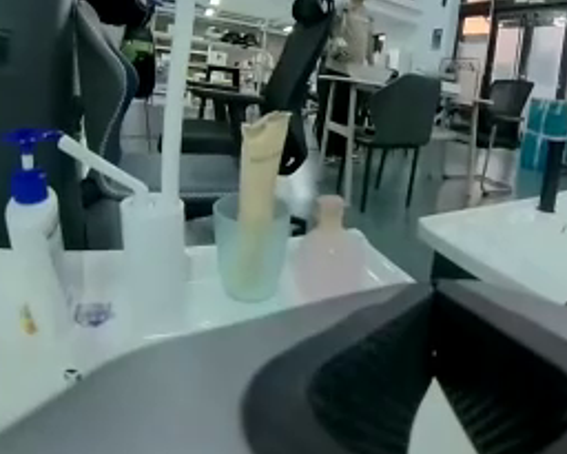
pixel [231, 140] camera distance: 46 inches
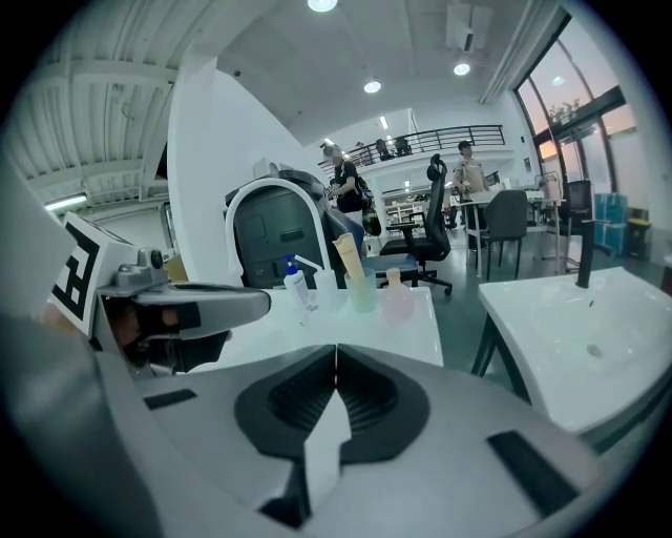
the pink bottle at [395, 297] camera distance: 13 inches
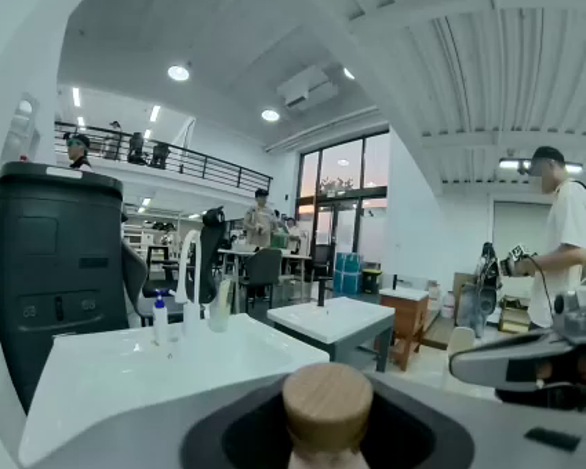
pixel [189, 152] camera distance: 218 inches
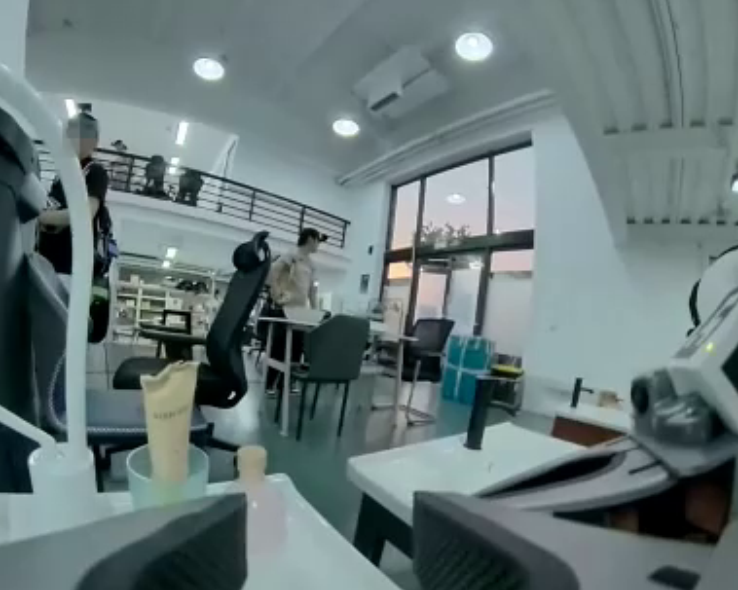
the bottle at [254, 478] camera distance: 9 inches
